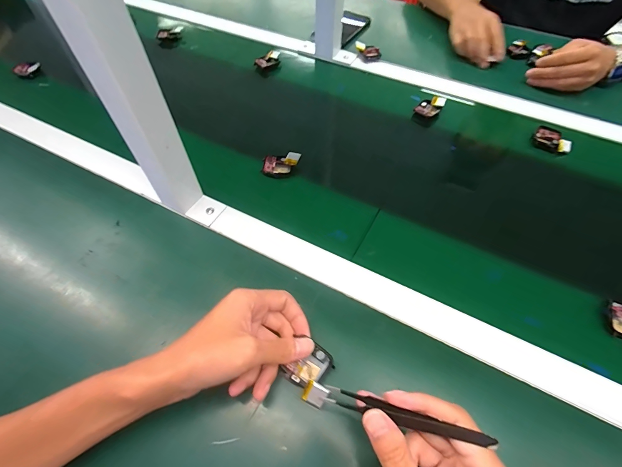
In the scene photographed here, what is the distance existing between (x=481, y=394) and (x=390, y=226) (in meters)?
0.208

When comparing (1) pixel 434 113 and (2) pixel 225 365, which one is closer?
(2) pixel 225 365

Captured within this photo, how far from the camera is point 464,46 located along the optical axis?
2.044 ft

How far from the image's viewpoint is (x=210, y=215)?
423 millimetres

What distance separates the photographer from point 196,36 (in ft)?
2.237

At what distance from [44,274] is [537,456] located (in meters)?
0.533

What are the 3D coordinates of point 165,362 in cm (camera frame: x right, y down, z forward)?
(-11.3, 10.0, 25.1)

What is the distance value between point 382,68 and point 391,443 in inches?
24.80

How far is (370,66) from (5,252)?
2.124 ft

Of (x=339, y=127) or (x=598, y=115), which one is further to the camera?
(x=339, y=127)

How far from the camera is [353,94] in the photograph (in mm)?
708

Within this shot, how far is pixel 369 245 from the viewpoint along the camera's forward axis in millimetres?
407

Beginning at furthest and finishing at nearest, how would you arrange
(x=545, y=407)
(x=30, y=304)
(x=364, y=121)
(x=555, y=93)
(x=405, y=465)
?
(x=364, y=121), (x=555, y=93), (x=30, y=304), (x=545, y=407), (x=405, y=465)

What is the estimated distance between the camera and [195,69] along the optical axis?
0.680 m

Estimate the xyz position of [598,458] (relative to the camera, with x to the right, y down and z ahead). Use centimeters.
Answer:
(24.7, 19.3, 27.7)

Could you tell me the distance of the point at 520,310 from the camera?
34.4cm

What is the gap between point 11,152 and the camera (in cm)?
48.2

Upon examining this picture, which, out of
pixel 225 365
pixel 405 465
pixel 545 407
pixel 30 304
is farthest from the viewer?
pixel 30 304

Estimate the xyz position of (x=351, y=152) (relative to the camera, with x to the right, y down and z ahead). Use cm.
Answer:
(10.5, -21.1, 84.0)

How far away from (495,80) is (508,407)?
23.07 inches

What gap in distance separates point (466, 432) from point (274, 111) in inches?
26.46

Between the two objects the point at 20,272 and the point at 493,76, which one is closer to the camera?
the point at 20,272

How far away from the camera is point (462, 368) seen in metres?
0.321
